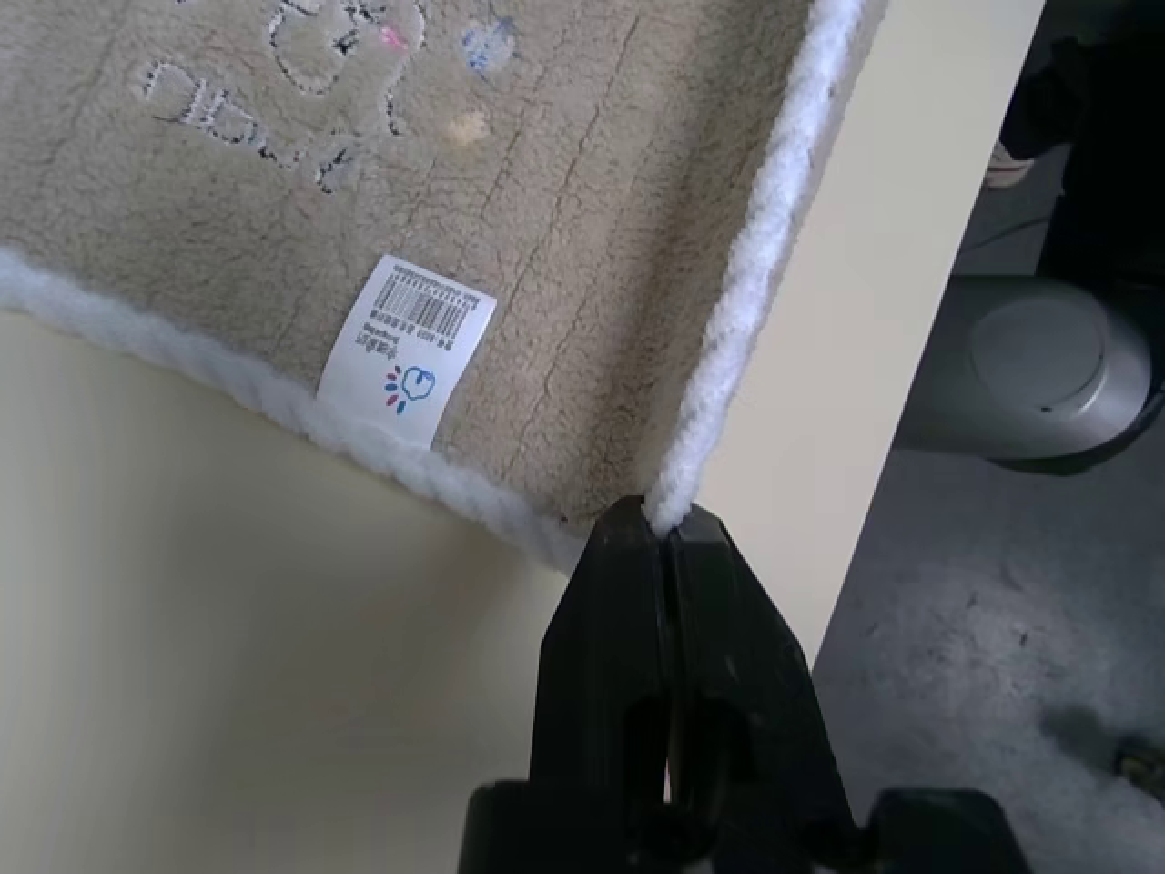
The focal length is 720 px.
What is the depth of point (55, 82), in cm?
14.1
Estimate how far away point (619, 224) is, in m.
0.152
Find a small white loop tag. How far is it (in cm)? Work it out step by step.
Pixel: (410, 335)
Edge pixels: (370, 420), (439, 275)
Apparent size = √((439 - 370)² + (420 - 275)²) = 161 px
Physical size ≈ 3.2 cm
Depth = focal length · physical size / apparent size = 720 · 3.2 / 161 = 14.3 cm
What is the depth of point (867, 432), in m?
0.212
